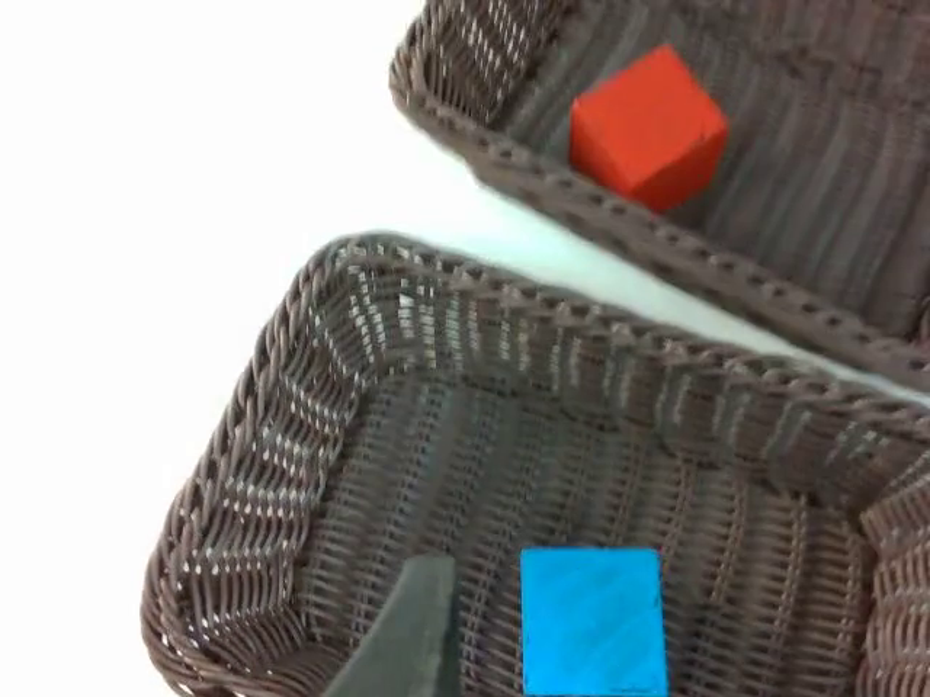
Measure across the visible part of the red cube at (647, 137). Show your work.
True span ≈ 6.8 cm
Opposite edges: (603, 81), (692, 194)
Apparent span = √((692 − 603)² + (194 − 81)²) = 144 px
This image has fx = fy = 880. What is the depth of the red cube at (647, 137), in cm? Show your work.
Distance from the camera = focal length × true span / apparent span = 880 × 6.8 / 144 = 41.6 cm
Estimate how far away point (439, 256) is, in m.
0.368
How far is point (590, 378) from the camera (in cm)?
37.3
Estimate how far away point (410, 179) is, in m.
0.457
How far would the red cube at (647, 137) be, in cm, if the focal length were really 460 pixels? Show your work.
Distance from the camera = focal length × true span / apparent span = 460 × 6.8 / 144 = 21.7 cm
